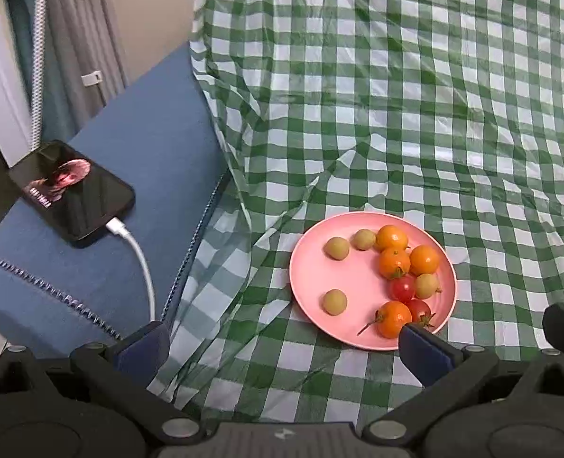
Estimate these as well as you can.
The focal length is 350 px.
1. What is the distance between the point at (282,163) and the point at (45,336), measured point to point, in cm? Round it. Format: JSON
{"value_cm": 43}
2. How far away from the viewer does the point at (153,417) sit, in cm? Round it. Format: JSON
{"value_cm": 6}
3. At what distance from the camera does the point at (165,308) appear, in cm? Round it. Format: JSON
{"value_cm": 35}
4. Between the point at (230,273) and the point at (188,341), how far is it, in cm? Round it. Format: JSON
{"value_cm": 9}
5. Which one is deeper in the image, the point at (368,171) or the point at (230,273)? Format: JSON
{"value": "point at (368,171)"}
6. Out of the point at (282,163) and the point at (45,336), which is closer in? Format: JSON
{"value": "point at (45,336)"}
